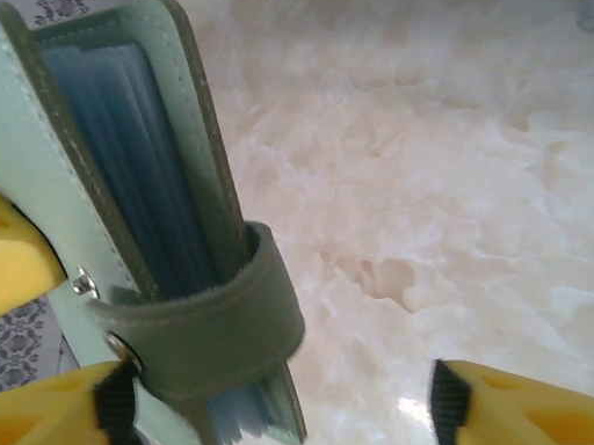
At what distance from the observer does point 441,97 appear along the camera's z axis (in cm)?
24.9

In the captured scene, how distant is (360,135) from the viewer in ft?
0.958

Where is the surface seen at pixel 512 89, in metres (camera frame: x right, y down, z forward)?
(0.104, -0.064, 0.221)

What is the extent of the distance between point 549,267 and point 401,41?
15.3 cm

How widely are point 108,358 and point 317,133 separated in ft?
0.783

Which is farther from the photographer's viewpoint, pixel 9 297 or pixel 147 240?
pixel 9 297

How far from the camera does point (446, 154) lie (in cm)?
24.6

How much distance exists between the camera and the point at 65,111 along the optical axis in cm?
6.5

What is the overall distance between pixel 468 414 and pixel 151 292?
6.0 centimetres

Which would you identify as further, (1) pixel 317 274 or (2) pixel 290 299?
(1) pixel 317 274

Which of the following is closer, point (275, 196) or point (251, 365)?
point (251, 365)

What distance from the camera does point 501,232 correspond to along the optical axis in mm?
221

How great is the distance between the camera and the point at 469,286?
232 millimetres

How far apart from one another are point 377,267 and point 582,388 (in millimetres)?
117

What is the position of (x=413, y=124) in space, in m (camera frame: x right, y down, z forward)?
(0.067, -0.056, 0.262)

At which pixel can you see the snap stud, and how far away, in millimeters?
(121, 347), 83 millimeters

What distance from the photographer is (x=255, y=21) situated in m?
0.388

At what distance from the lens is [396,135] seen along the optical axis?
27.1 cm
